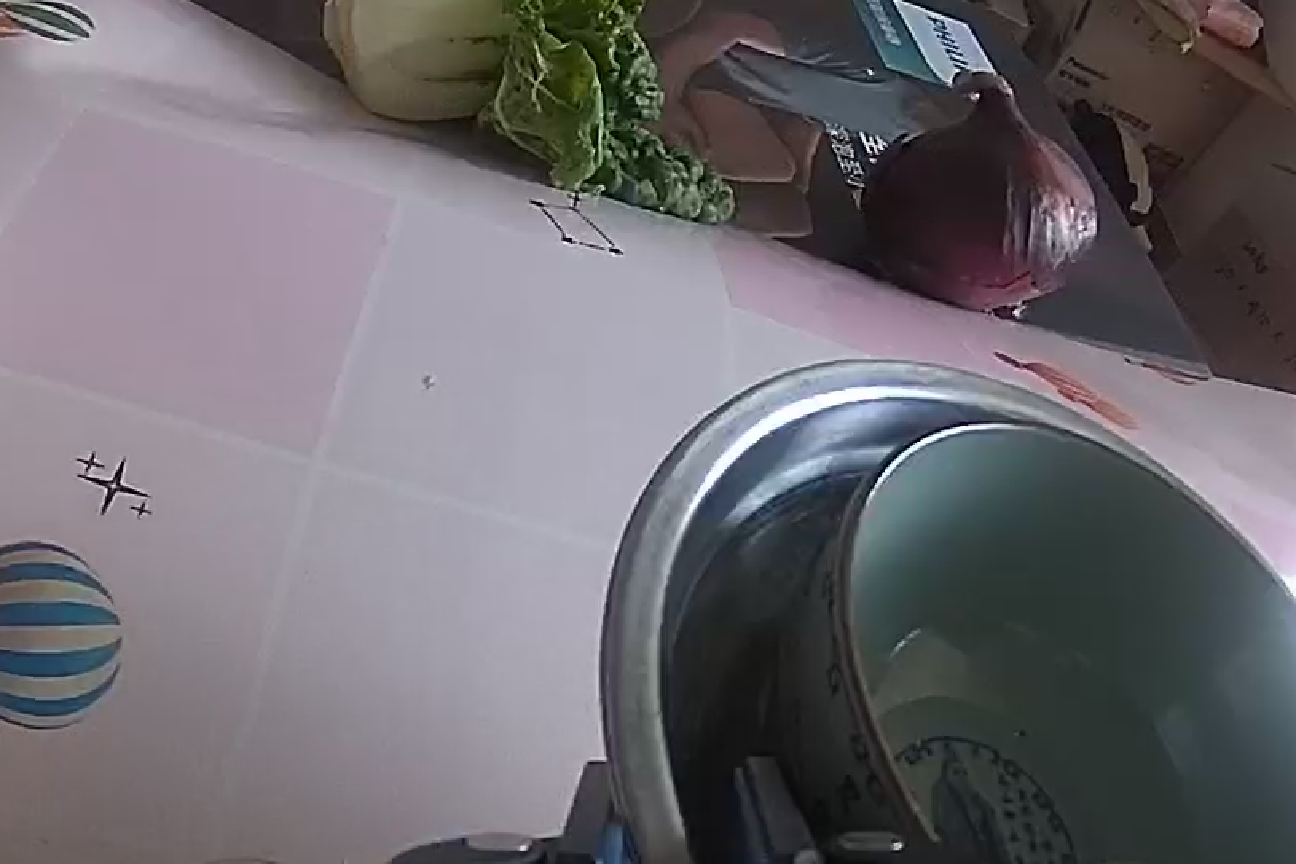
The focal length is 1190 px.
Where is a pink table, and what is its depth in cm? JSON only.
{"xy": [164, 318], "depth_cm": 27.8}
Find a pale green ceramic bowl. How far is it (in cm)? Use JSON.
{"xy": [1121, 636], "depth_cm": 20.9}
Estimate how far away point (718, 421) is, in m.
0.172
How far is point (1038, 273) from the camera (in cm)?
47.0
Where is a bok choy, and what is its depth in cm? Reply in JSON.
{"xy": [499, 39], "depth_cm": 40.7}
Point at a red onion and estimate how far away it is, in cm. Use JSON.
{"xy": [985, 206], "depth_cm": 46.1}
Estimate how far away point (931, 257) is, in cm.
47.5
